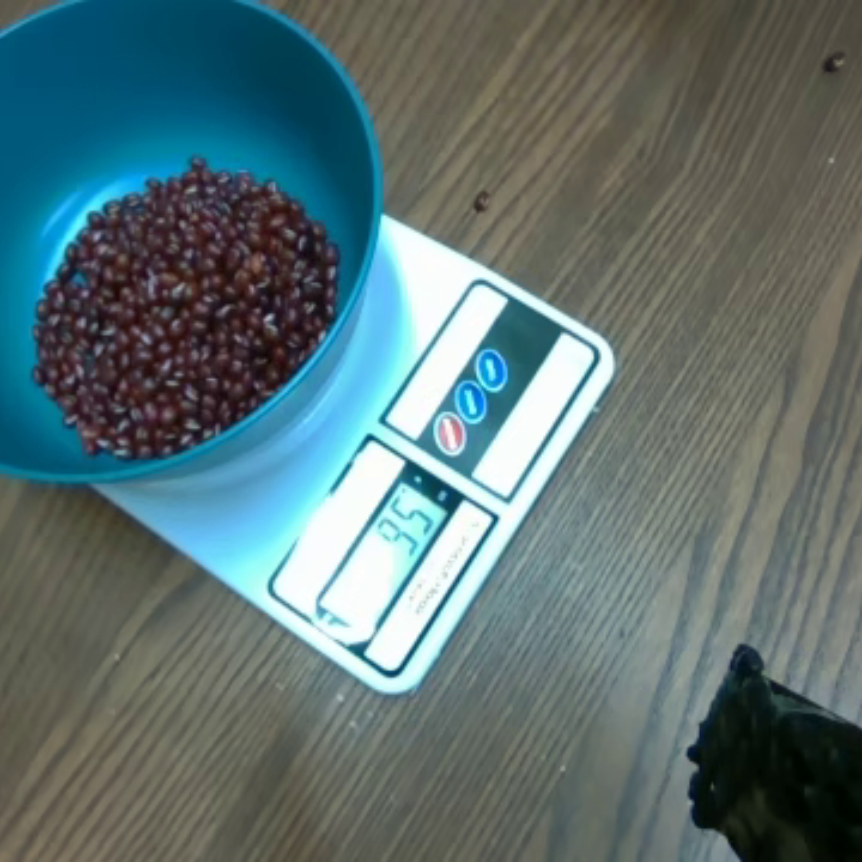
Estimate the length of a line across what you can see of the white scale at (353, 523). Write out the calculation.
Actual span ≈ 15.0 cm
Edge pixels: (250, 599), (484, 269)
Apparent span = √((484 − 250)² + (599 − 269)²) = 405 px
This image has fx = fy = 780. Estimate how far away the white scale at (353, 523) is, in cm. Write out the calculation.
Depth = focal length × actual span / apparent span = 780 × 15.0 / 405 = 28.9 cm
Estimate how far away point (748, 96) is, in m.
0.32
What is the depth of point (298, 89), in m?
0.26
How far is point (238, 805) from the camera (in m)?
0.27
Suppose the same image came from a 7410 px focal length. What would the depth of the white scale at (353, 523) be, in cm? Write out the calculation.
Depth = focal length × actual span / apparent span = 7410 × 15.0 / 405 = 274.4 cm
